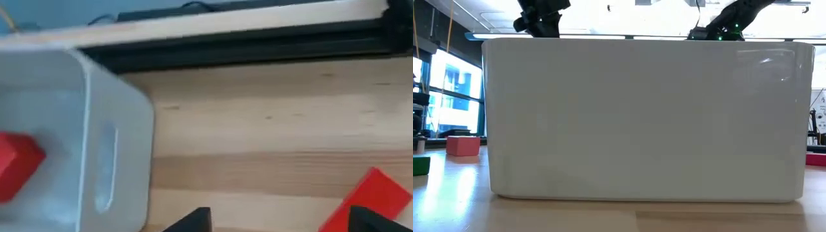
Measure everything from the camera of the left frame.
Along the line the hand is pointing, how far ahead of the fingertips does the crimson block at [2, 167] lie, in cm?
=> 15.5 cm
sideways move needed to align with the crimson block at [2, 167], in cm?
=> 22.0 cm left
